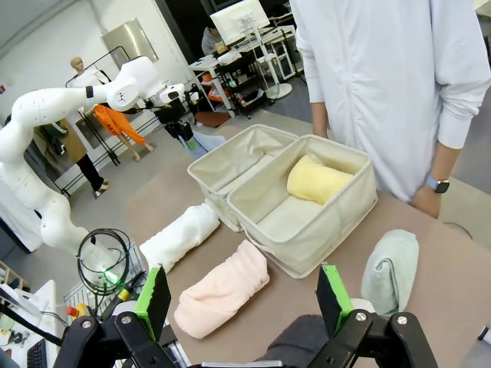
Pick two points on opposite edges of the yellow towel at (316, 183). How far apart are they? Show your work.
Real size ~ 9.1 cm
Endpoints: (310, 200), (324, 166)
Size in pixels = sqrt((324 - 310)**2 + (200 - 166)**2) = 37 px
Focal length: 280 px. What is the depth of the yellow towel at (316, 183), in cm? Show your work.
Distance = focal length * real size / size in pixels = 280 * 9.1 / 37 = 68.9 cm
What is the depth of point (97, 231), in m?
0.91
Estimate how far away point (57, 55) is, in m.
3.20
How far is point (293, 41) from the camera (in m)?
3.48
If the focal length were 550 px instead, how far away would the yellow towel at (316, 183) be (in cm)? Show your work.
Distance = focal length * real size / size in pixels = 550 * 9.1 / 37 = 135.3 cm
